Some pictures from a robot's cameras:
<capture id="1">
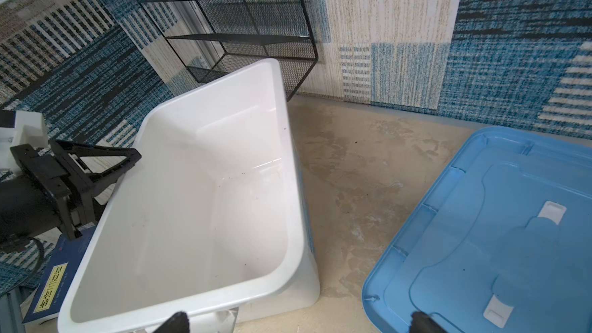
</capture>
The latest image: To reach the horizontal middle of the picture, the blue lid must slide left.
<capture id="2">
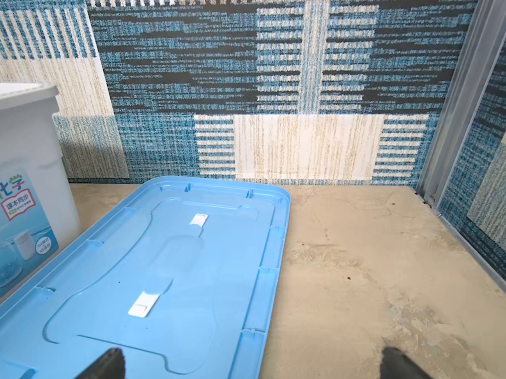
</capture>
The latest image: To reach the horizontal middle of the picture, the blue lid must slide right.
